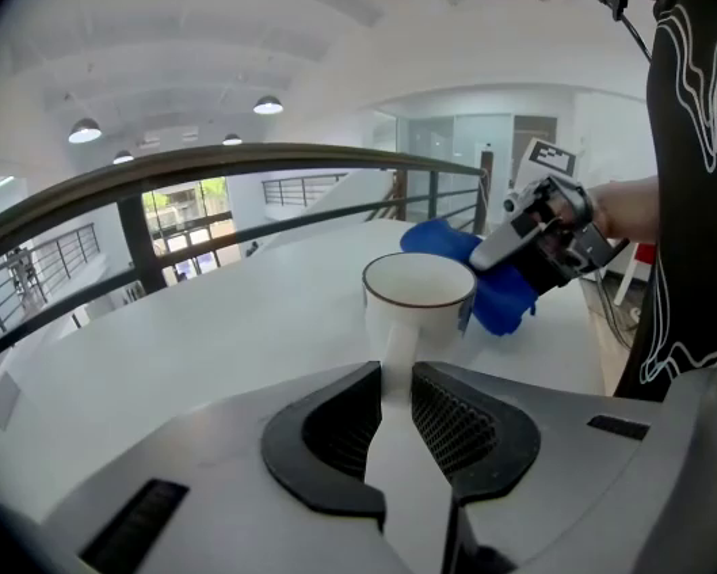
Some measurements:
the handle near <395, 372> observed depth (feet) = 0.3
depth reading for point <574, 193> (feet) = 0.4
point <359, 327> depth (feet) = 0.8
distance from camera to point <366, 87> (feet) = 8.6
